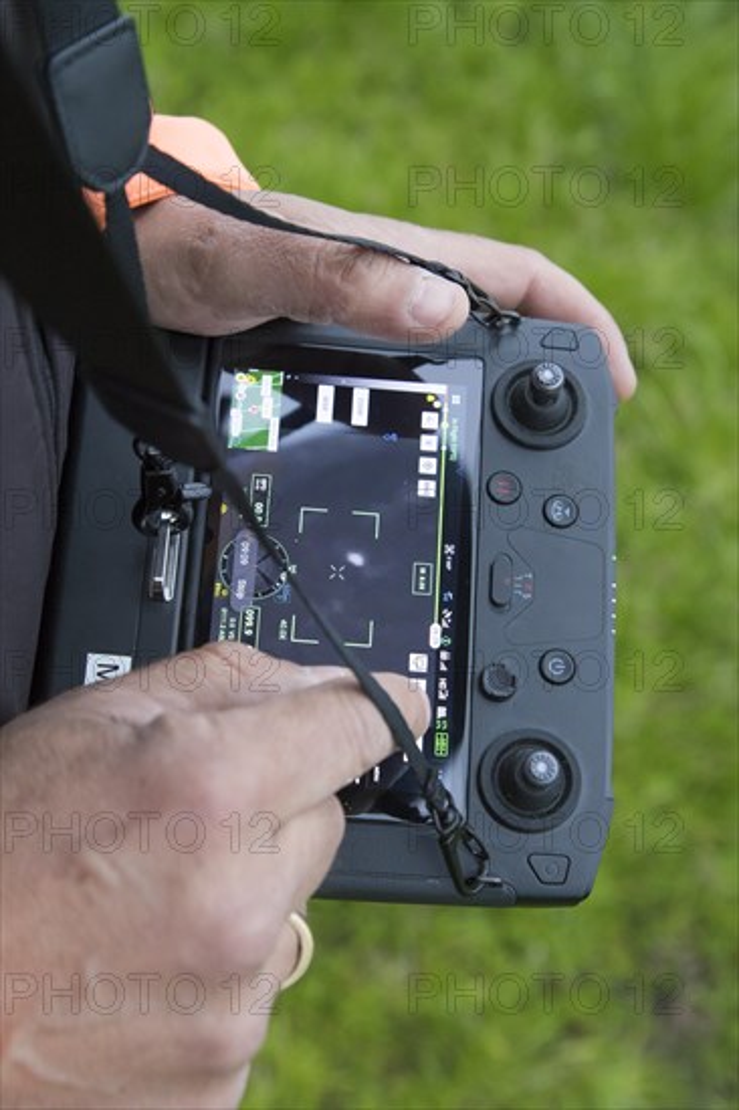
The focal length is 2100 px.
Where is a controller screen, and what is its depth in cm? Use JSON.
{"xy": [358, 531], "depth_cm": 63.6}
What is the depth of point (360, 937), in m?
0.842
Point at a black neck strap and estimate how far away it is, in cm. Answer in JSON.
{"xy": [273, 223], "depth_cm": 60.3}
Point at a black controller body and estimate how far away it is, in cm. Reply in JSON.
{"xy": [396, 570], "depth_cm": 63.7}
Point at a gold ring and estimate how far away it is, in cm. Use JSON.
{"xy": [301, 949], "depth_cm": 57.6}
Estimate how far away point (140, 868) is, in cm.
51.0
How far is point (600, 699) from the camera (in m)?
0.636
